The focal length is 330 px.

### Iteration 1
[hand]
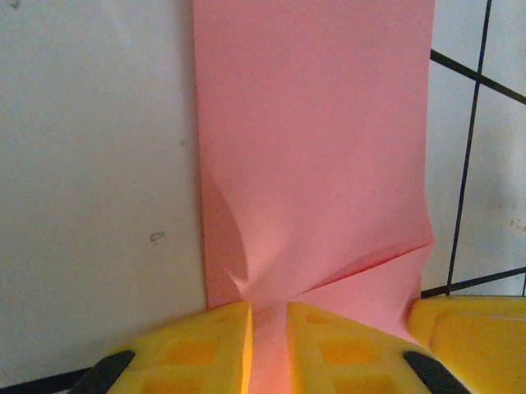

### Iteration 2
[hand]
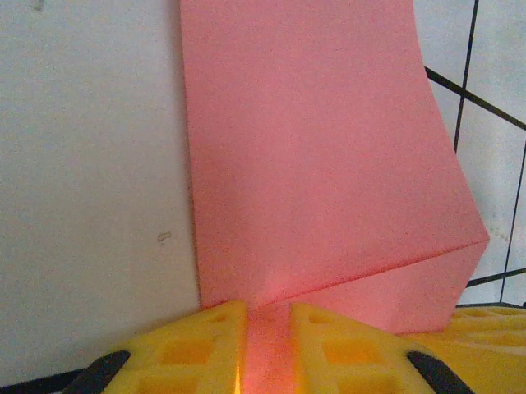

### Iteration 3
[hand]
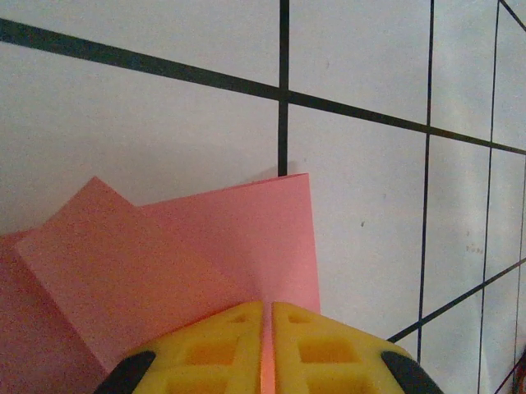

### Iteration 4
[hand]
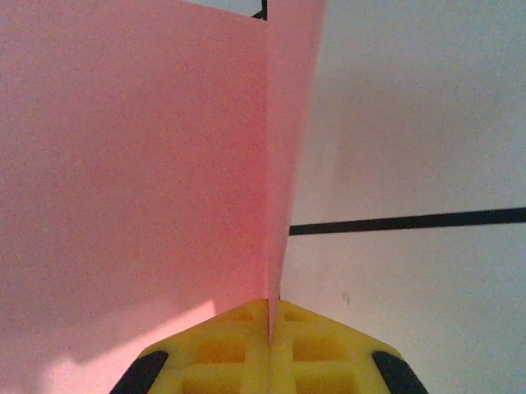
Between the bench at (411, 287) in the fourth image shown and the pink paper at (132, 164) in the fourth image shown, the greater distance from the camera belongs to the pink paper.
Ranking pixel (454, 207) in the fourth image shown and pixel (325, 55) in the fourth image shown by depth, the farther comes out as pixel (325, 55) in the fourth image shown.
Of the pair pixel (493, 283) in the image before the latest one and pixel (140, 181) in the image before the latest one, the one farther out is pixel (493, 283) in the image before the latest one.
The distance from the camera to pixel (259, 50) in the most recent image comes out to five inches.
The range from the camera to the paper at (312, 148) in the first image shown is four inches.
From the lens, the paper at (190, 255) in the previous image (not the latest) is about three inches away.
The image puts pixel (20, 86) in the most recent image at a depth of five inches.
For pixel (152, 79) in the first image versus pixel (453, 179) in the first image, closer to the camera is pixel (152, 79) in the first image.
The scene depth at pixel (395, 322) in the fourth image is four inches.
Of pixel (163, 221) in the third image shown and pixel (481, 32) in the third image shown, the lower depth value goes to pixel (163, 221) in the third image shown.
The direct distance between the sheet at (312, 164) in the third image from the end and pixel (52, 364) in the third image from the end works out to three inches.
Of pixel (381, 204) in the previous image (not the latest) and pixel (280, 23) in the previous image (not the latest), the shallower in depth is pixel (280, 23) in the previous image (not the latest).
